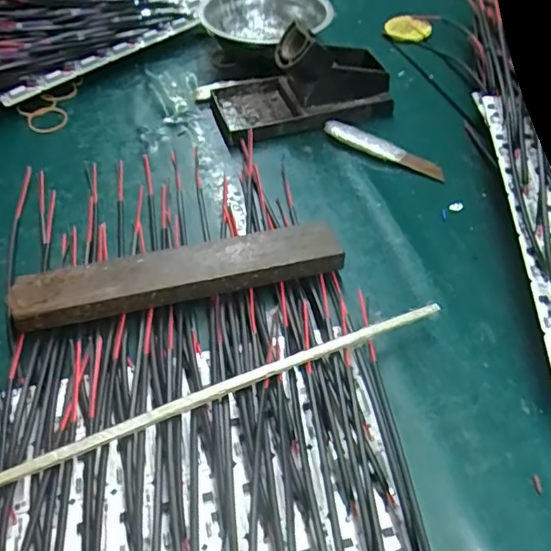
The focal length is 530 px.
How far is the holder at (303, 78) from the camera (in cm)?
45.4
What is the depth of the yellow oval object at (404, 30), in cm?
55.8
